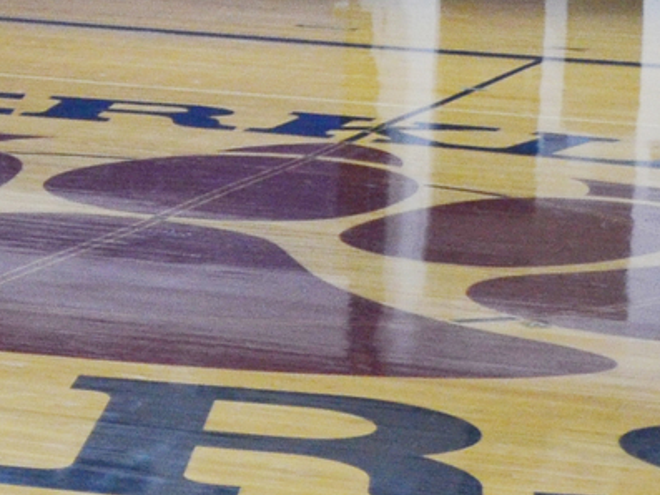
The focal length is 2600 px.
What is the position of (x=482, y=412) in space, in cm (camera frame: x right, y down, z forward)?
(27, 30, 491)

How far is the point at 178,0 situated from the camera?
46.8 feet

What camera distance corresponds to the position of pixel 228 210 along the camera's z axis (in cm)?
709

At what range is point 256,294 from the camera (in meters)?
5.91

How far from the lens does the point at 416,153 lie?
8.45 metres

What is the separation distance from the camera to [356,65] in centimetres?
1117

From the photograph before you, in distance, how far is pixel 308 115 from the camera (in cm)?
931

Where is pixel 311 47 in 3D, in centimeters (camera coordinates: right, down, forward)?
(-8, -91, 1191)

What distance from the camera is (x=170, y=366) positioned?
16.8 feet

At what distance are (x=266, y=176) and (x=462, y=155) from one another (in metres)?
0.93

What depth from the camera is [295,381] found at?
5063mm

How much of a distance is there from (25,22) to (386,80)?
95.5 inches

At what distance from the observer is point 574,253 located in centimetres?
671

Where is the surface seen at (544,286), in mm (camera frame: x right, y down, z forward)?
(489, 88, 6225)
